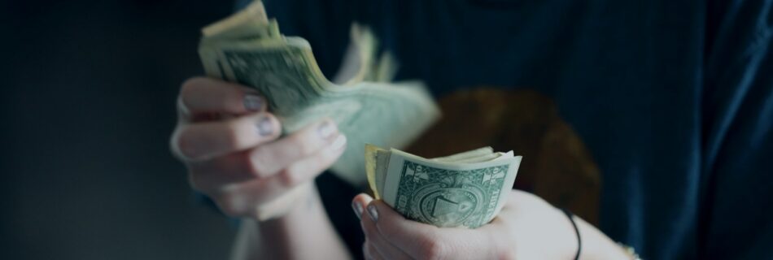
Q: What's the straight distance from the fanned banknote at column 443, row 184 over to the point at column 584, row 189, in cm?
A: 23.5 cm
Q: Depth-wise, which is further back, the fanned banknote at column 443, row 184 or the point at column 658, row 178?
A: The point at column 658, row 178
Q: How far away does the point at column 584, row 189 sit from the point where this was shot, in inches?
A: 26.8 in
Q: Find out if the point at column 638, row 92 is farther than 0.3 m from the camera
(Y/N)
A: Y
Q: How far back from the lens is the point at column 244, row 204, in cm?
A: 57.7 cm
